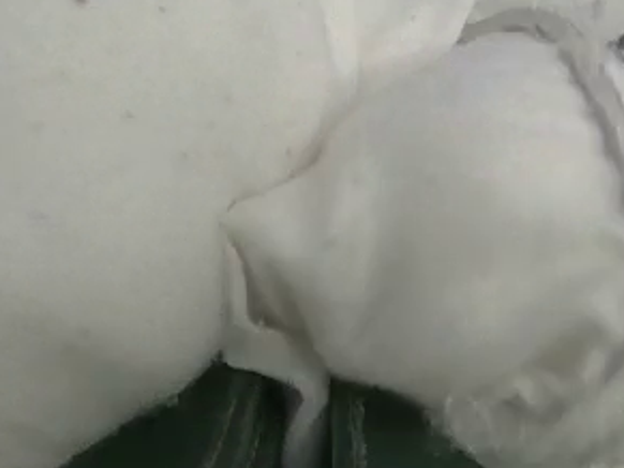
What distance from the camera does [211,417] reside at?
9.4cm

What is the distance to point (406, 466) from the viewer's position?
81 millimetres

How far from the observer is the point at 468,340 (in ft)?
0.386

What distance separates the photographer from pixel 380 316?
0.391ft

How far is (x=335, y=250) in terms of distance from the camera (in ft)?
0.392
